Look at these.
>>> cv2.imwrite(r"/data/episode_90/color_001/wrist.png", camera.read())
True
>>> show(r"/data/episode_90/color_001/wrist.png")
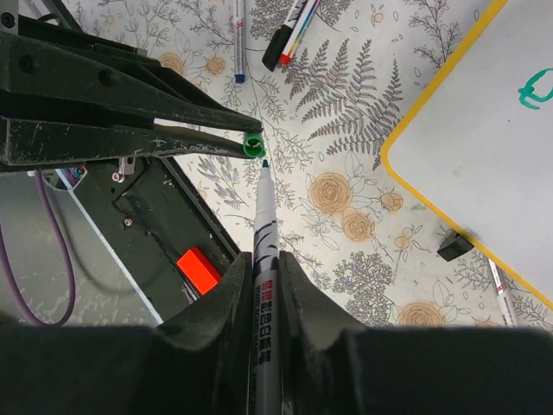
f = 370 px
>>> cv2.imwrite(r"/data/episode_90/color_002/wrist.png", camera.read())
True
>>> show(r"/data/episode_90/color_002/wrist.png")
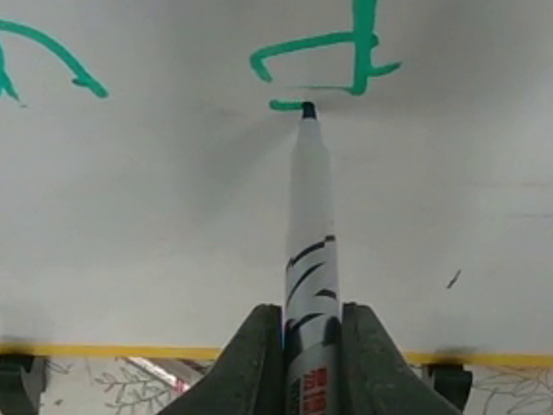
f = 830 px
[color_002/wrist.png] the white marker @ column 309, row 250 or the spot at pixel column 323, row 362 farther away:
the white marker @ column 309, row 250
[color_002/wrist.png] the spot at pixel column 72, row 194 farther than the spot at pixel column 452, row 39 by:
51 millimeters
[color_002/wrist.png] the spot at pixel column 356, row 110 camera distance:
186 millimeters
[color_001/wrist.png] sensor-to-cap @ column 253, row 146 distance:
210 millimeters
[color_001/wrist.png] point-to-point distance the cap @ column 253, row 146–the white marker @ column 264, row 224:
69 millimeters
